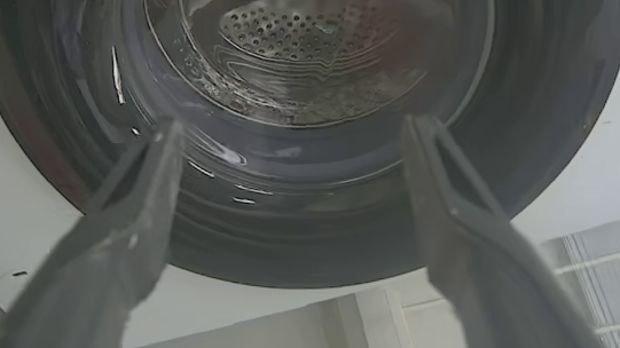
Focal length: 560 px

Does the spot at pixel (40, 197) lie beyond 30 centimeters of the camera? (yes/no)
yes
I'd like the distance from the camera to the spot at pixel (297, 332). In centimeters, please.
164.2
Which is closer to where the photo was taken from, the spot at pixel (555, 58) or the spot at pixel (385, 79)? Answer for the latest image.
spot at pixel (555, 58)
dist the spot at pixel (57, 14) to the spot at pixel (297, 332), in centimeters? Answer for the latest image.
135.4
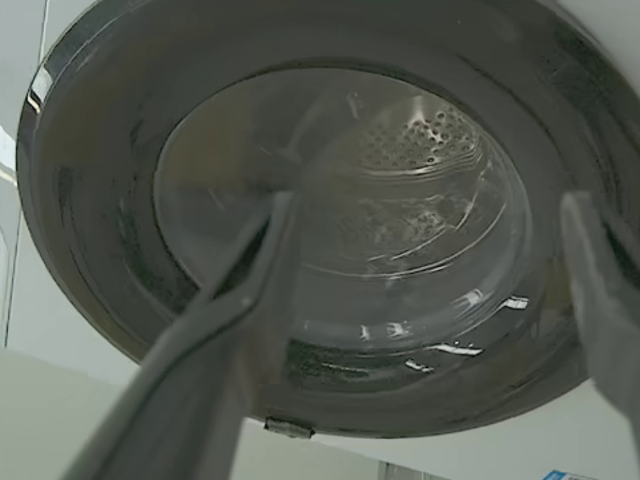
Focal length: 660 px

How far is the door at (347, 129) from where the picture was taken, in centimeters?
53.0
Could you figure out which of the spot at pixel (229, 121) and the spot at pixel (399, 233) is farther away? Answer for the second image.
spot at pixel (399, 233)
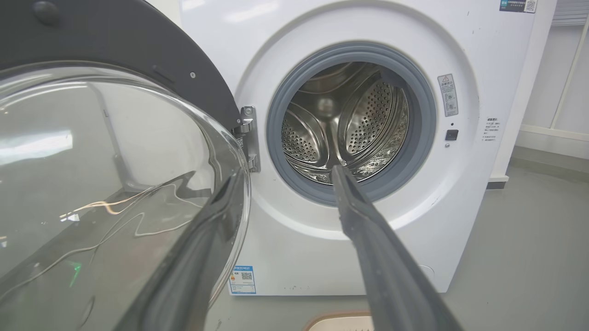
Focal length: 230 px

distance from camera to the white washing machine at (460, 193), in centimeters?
48.4
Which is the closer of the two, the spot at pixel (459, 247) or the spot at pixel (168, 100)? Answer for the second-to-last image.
spot at pixel (168, 100)
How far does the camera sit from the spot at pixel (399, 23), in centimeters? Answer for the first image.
48.4
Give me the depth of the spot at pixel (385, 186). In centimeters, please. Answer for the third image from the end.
53.2
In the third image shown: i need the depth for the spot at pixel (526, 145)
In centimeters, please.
149.1
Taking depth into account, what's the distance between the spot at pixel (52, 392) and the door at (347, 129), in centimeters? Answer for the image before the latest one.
109.6
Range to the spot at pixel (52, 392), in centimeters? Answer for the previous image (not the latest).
140.6
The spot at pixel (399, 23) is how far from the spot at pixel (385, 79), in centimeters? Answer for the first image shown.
5.8
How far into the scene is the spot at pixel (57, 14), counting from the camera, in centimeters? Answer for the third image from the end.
41.8
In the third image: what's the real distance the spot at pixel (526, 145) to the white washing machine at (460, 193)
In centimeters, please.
161.4
